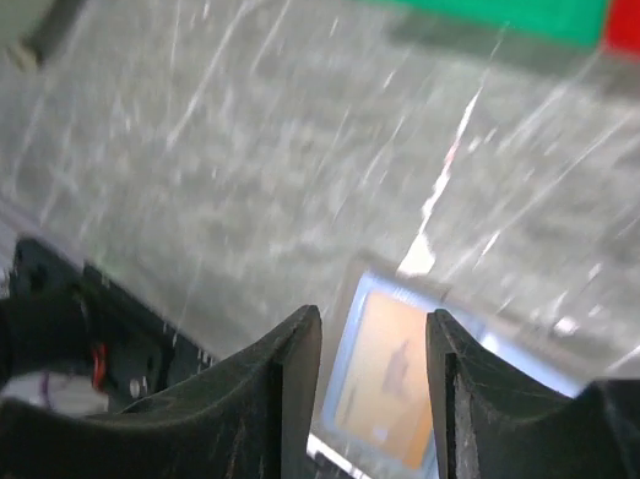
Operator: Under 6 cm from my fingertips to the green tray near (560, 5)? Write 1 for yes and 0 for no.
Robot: 0
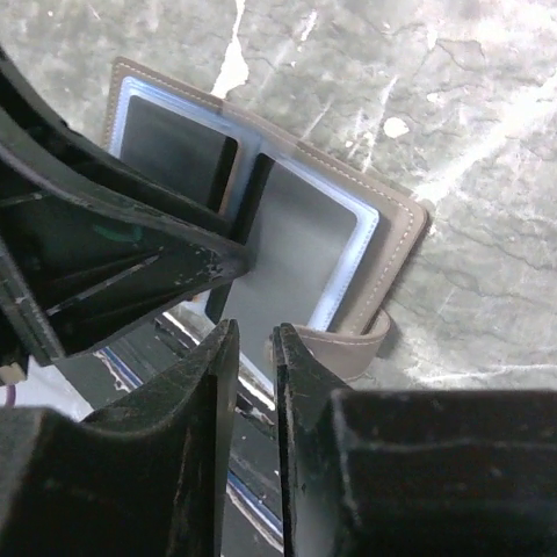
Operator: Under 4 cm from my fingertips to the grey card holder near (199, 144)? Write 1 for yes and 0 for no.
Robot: 0
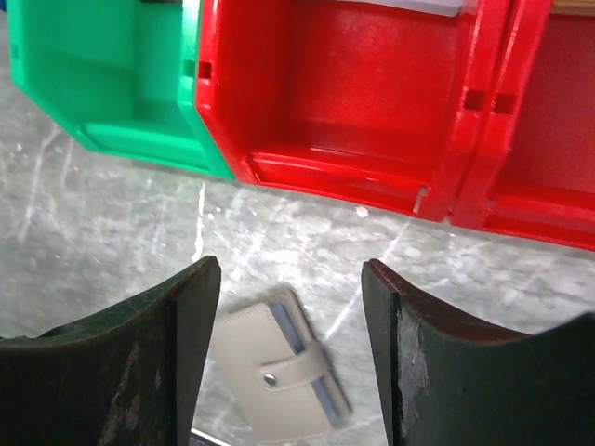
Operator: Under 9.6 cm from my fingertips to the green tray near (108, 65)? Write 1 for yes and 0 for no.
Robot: 0
